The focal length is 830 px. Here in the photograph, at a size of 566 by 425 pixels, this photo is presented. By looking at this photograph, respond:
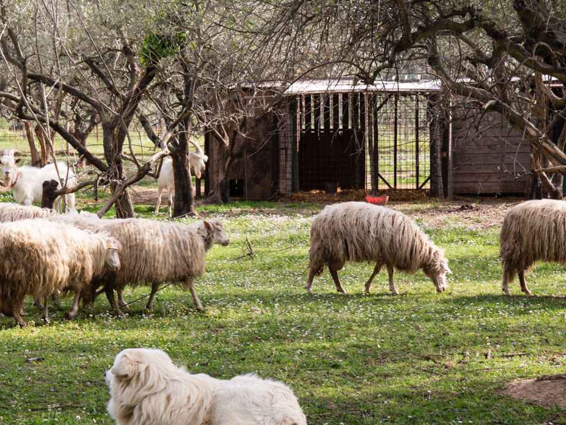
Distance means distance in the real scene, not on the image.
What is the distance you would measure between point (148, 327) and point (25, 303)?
2.47m

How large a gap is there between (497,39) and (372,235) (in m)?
5.01

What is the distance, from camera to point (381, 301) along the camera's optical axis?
445 inches

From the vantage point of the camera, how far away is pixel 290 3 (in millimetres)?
6557

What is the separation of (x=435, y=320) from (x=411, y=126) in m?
26.8

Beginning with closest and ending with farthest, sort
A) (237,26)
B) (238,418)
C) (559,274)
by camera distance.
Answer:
(238,418) < (237,26) < (559,274)

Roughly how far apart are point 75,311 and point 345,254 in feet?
12.7

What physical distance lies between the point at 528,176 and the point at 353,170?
5456 millimetres

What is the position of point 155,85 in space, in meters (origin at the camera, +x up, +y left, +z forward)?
(2.15, 2.15, 13.91)

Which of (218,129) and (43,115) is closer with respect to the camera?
(43,115)

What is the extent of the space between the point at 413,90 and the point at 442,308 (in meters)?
11.7

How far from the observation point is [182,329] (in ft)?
30.4

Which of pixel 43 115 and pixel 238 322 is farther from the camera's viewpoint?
pixel 43 115

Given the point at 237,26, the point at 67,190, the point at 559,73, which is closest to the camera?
the point at 559,73

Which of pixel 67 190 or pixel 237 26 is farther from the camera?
pixel 67 190

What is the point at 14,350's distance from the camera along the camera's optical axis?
26.8 feet

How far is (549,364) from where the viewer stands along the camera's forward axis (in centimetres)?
782

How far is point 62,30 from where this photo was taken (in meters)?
16.8

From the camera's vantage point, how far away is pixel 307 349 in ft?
27.6

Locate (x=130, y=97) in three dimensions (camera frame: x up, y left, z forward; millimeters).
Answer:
(1885, 2508, 13488)

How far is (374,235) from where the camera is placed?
1158 cm

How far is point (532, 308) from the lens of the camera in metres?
10.5

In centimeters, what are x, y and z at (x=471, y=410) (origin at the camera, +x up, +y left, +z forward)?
(-152, -144, 641)
